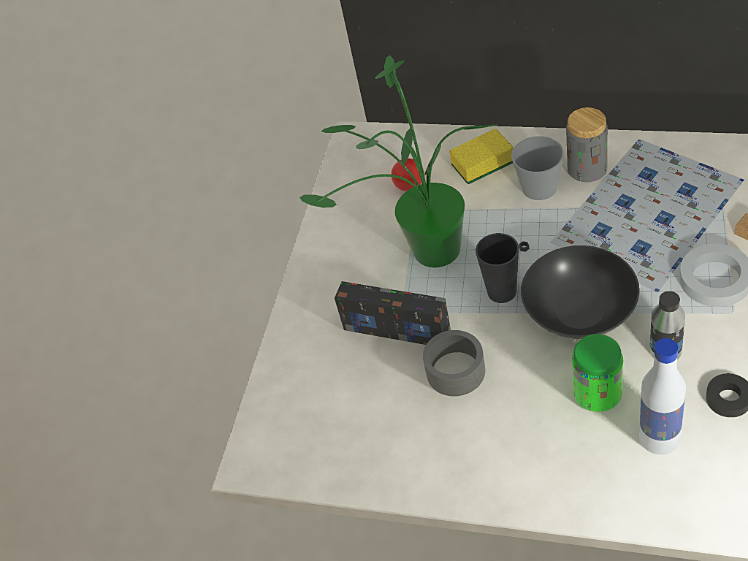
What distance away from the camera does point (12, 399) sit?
9.891ft

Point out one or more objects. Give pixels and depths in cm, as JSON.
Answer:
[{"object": "jar", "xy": [586, 144], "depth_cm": 190.4}, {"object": "bowl", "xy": [580, 291], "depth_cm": 182.4}]

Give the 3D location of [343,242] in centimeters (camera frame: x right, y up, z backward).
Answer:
(-5.5, 6.8, -198.5)

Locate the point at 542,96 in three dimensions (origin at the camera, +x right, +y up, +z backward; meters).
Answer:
(0.352, 0.386, -2.287)

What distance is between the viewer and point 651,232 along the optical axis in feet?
6.18

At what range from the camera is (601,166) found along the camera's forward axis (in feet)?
6.42

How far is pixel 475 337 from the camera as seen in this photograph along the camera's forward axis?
5.724ft

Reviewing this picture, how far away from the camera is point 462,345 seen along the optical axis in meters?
1.77

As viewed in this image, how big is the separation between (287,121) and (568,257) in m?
1.90

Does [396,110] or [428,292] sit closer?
[428,292]

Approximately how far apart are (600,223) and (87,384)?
1.65 m

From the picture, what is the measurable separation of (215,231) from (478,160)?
145.3 centimetres

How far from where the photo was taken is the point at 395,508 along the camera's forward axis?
163.1 cm

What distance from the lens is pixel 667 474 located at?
1594mm

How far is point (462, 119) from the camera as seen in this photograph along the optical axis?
2388 mm

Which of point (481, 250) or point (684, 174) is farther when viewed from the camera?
point (684, 174)

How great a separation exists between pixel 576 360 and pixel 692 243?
0.39 meters
